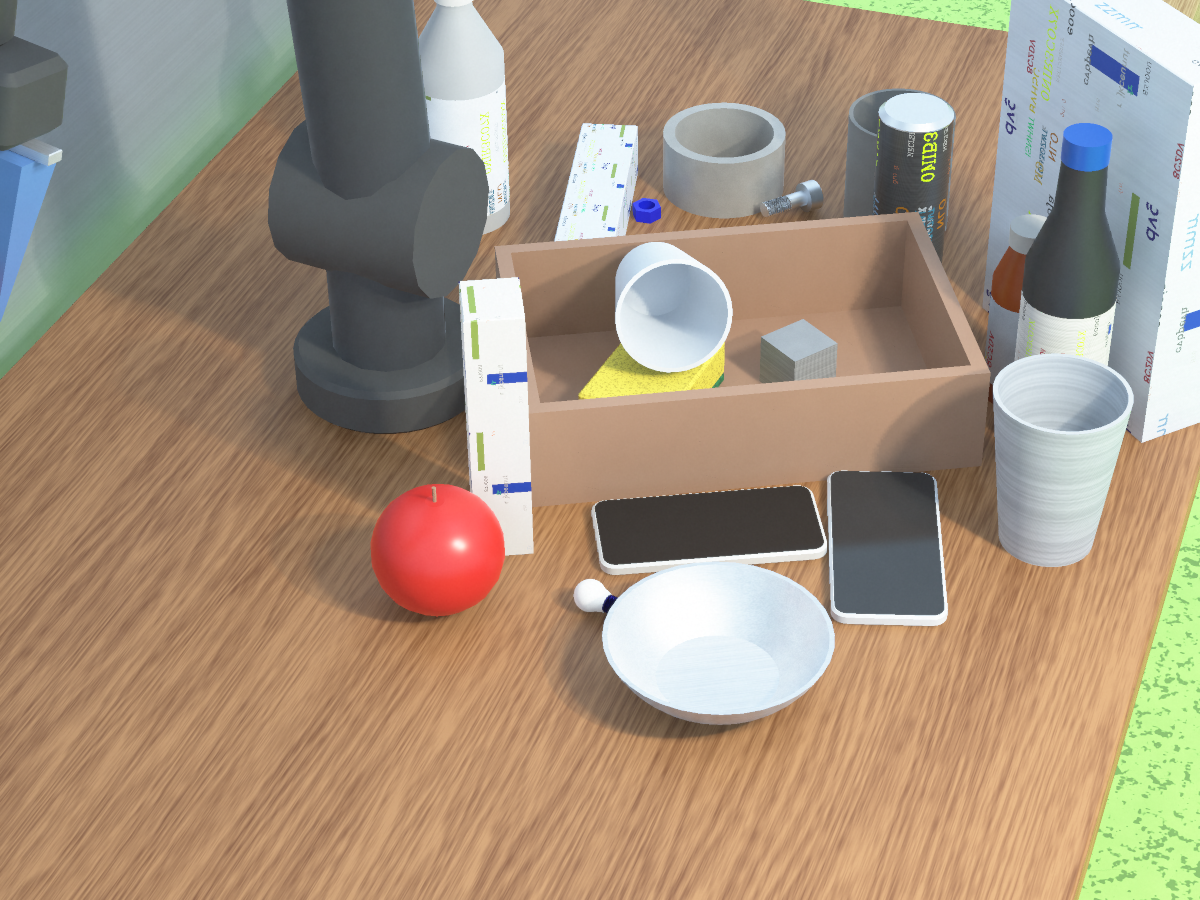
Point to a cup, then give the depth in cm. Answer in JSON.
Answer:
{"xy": [1053, 464], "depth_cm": 151.3}

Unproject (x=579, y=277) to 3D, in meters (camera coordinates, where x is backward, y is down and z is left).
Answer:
(-1.754, -0.120, 0.014)

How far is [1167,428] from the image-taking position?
1.678 meters

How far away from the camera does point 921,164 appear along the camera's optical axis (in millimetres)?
1766

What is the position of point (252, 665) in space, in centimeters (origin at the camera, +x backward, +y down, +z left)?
(-150.8, 12.9, 20.9)

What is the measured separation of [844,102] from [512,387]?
646 millimetres

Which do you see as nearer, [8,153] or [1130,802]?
[8,153]

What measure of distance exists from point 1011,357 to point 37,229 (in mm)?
717

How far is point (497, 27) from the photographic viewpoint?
7.101 ft

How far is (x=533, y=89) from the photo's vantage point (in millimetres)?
2075

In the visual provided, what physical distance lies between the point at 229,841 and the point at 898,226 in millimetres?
671

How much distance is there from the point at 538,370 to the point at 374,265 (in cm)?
17.2

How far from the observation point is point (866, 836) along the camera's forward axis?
1388 millimetres

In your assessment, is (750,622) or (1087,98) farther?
(1087,98)

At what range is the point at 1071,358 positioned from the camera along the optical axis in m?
1.559

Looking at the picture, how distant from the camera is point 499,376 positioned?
4.935ft

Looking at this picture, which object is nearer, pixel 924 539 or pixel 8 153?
pixel 8 153

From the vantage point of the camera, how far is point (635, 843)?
4.546 feet

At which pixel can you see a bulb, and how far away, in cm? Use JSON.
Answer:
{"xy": [593, 596], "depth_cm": 153.0}
